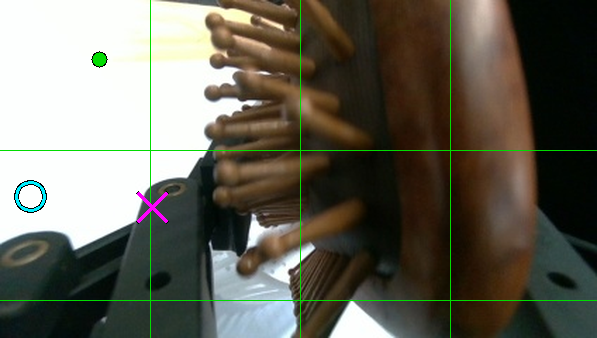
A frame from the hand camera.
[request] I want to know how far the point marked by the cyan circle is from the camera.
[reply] 6.6 inches
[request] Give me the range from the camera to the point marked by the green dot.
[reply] 9.8 inches
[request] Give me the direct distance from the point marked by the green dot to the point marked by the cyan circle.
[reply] 5.2 inches
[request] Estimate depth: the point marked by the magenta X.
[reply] 3.0 inches
